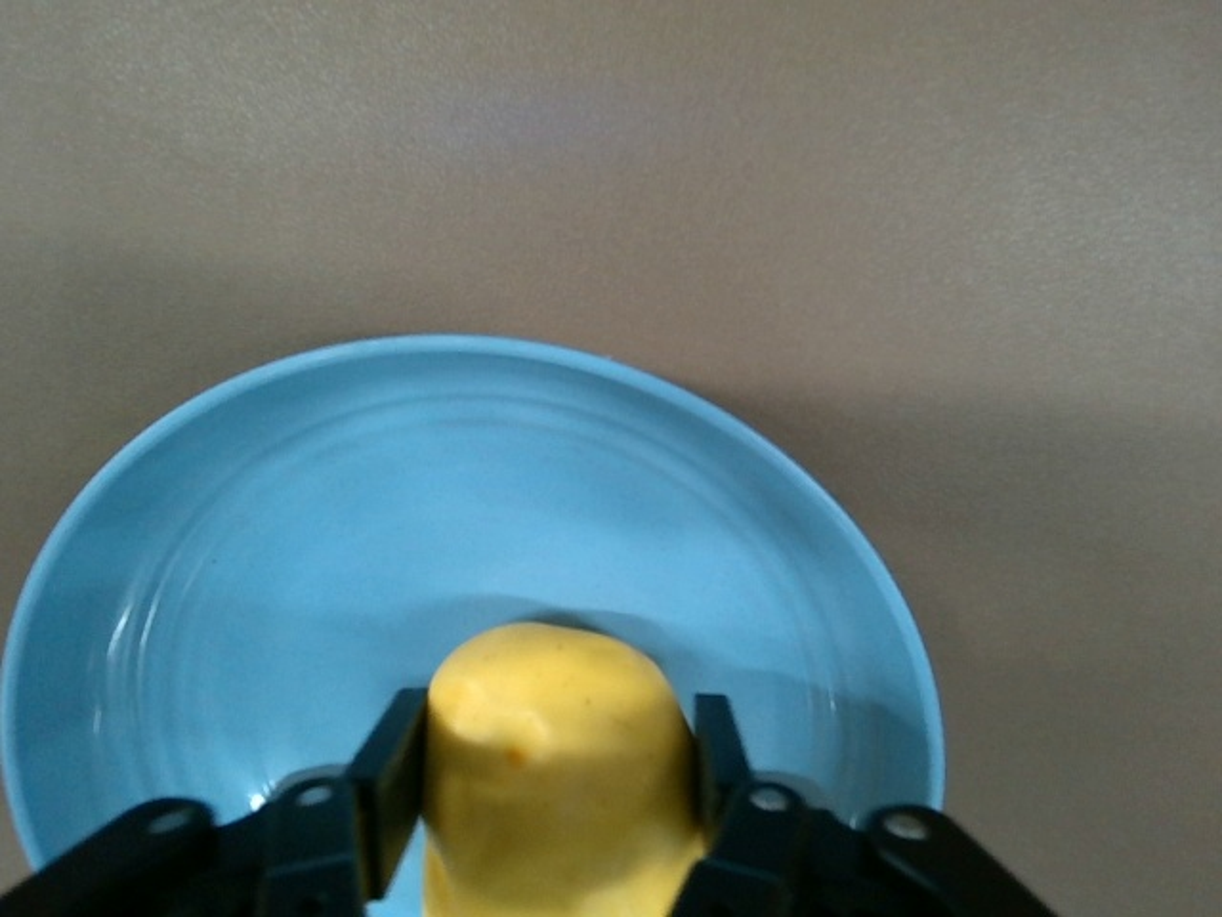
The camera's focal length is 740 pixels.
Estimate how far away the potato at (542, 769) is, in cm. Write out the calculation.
Physical size: about 5.1 cm
Endpoints: (426, 769), (690, 769)
Apparent size = 690 - 426 = 264 px
Distance = focal length * physical size / apparent size = 740 * 5.1 / 264 = 14.3 cm
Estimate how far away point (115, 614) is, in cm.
15.8
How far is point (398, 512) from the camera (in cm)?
15.9
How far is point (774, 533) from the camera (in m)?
0.16
